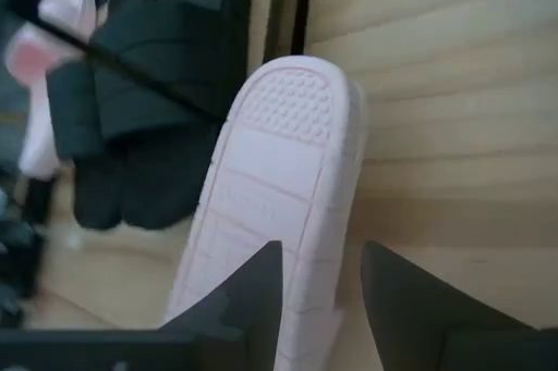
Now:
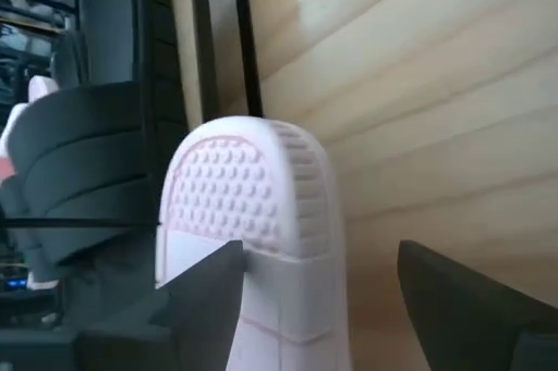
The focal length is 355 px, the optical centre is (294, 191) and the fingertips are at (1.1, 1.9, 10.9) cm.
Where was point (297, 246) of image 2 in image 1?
[340, 146]
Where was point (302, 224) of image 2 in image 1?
[346, 134]
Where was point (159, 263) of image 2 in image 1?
[218, 149]
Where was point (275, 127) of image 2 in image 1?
[342, 69]
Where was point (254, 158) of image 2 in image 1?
[322, 86]
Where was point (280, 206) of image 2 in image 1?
[334, 120]
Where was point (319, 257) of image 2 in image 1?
[350, 157]
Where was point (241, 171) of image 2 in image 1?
[309, 93]
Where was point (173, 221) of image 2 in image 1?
[241, 120]
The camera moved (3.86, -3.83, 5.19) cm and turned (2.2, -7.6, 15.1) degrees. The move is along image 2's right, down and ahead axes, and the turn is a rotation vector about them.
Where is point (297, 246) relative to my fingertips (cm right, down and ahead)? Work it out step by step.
Same point in image 1: (340, 146)
Lens distortion: small
Without the rotation = (340, 146) rotated by (-2.2, 7.6, -15.1) degrees = (376, 142)
Parallax in y = 142 − 246 = -104 px
Pixels from centre = 142 − 191 = -49 px
Depth = (focal length × move down − pixels from centre × move ahead) / parallax = (355 × (-3.83) − (-49) × 5.19) / (-104) = (-1359.65 − (-254.31)) / (-104) = -1105.34 / (-104) = 10.6 cm
Right of the camera = (x − centre x) × depth / focal length = (297 − 294) × 10.6 / 355 = 0.1 cm
Down from the camera = (y − centre y) × depth / focal length = (246 − 191) × 10.6 / 355 = 1.6 cm
From the fingertips = (right, down, depth) − fingertips = (0.1, 1.6, 10.6) − (1.1, 1.9, 10.9) = (-1.0, -0.3, -0.3) cm
Would closing now pinch that exact spot? yes
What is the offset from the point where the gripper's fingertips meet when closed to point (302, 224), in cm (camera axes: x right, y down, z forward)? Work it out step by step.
Same point in image 1: (346, 134)
Lens distortion: small
Without the rotation = (346, 134) rotated by (-2.2, 7.6, -15.1) degrees = (379, 128)
Parallax in y = 128 − 224 = -96 px
Pixels from centre = 128 − 191 = -63 px
Depth = (focal length × move down − pixels from centre × move ahead) / parallax = (355 × (-3.83) − (-63) × 5.19) / (-96) = (-1359.65 − (-326.97)) / (-96) = -1032.68 / (-96) = 10.8 cm
Right of the camera = (x − centre x) × depth / focal length = (302 − 294) × 10.8 / 355 = 0.2 cm
Down from the camera = (y − centre y) × depth / focal length = (224 − 191) × 10.8 / 355 = 1.0 cm
From the fingertips = (right, down, depth) − fingertips = (0.2, 1.0, 10.8) − (1.1, 1.9, 10.9) = (-0.9, -0.9, -0.1) cm
Would closing now pinch that exact spot? yes
